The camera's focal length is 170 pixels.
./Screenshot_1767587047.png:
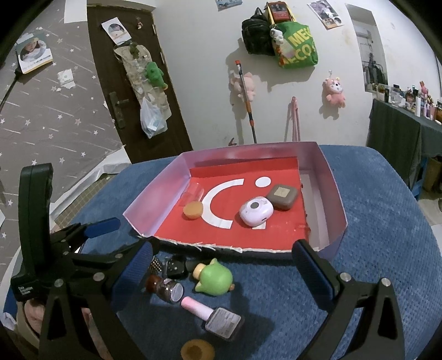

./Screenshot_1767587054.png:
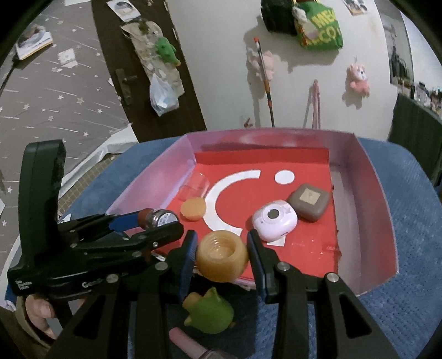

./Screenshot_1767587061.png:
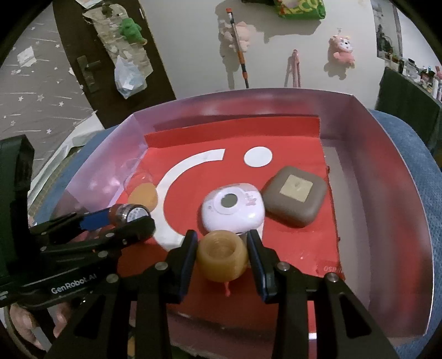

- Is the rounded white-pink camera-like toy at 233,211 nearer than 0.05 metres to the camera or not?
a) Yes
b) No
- b) No
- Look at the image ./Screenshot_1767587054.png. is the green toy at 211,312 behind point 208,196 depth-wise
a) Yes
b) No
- b) No
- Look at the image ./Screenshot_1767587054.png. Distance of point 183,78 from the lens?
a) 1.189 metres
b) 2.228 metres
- a) 1.189 metres
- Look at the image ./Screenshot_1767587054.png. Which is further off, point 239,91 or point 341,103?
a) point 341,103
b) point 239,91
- b) point 239,91
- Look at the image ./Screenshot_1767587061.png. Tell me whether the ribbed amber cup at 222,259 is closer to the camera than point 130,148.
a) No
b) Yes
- b) Yes
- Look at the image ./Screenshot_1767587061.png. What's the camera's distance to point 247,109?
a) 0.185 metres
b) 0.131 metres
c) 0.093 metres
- a) 0.185 metres
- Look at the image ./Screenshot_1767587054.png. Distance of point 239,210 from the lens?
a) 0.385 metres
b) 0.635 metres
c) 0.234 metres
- c) 0.234 metres
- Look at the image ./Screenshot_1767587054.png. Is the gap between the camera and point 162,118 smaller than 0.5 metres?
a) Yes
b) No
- b) No
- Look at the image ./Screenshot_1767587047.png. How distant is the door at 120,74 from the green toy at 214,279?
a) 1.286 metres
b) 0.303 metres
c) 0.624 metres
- a) 1.286 metres
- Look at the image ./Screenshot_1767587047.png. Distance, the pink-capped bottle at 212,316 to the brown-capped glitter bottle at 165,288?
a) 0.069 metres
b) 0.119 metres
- a) 0.069 metres
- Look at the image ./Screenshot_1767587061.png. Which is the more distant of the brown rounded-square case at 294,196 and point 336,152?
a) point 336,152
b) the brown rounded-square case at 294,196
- a) point 336,152
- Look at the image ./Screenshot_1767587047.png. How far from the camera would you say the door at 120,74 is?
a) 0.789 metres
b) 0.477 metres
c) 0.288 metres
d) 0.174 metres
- a) 0.789 metres
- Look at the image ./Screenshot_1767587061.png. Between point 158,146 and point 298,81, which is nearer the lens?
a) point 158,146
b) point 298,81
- a) point 158,146
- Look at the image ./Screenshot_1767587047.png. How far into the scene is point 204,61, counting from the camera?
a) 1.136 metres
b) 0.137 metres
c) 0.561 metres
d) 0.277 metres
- a) 1.136 metres
